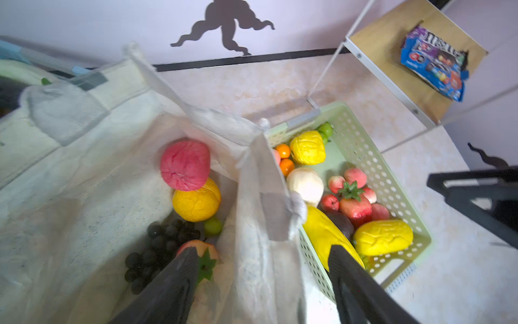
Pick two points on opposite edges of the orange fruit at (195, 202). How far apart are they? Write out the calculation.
Real span ≈ 7.2 cm
Edge pixels: (175, 210), (220, 194)
Span in pixels = √((220 - 175)² + (210 - 194)²) = 48 px
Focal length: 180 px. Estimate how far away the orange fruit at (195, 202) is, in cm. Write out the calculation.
Depth = focal length · real span / span in pixels = 180 · 7.2 / 48 = 27.0 cm
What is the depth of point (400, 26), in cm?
36.1
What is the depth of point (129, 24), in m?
0.36
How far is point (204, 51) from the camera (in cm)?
45.4
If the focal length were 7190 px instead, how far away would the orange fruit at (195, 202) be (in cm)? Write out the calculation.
Depth = focal length · real span / span in pixels = 7190 · 7.2 / 48 = 1078.5 cm
